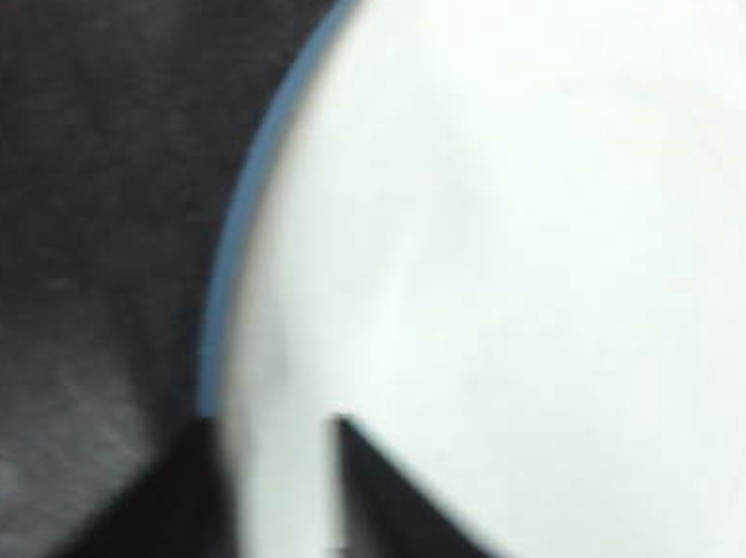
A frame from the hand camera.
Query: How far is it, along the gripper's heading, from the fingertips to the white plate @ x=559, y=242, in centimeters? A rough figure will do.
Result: 5cm
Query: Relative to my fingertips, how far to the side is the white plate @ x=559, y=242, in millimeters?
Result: right by 54mm
